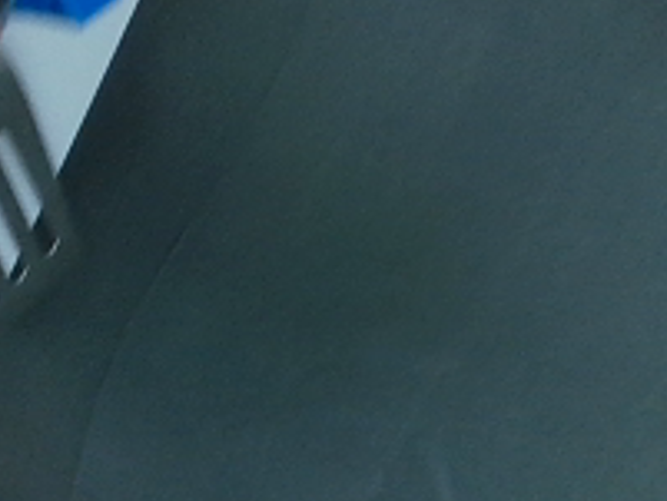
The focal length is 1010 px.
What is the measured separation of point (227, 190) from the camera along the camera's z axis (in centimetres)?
43.3

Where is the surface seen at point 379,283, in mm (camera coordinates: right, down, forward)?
(18, 13, 397)

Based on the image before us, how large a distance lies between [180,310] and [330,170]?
0.09 m

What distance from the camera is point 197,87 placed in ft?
1.45

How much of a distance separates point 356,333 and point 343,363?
1.3 centimetres

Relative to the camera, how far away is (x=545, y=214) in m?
0.37

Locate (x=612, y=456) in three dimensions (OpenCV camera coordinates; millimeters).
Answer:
(96, 71, 351)

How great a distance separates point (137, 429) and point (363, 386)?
0.11 m

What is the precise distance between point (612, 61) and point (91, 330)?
24.9 centimetres

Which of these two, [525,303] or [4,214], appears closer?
[4,214]

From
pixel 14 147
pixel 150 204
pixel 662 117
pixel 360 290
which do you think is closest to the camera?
pixel 14 147

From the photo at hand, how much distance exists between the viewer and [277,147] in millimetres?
426

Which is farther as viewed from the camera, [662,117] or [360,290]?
[360,290]

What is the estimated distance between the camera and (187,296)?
435 mm

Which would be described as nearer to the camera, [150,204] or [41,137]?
[41,137]

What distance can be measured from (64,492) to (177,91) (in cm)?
18.5

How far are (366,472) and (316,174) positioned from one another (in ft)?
0.40

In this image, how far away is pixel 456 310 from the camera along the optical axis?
38.1 cm

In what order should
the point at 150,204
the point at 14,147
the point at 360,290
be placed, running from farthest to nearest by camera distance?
the point at 150,204 → the point at 360,290 → the point at 14,147

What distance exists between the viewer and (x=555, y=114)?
1.226 ft

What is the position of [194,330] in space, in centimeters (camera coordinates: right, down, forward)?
(-5.9, 3.4, 43.1)

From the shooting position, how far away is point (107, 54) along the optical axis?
0.27m

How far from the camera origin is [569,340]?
0.36 metres
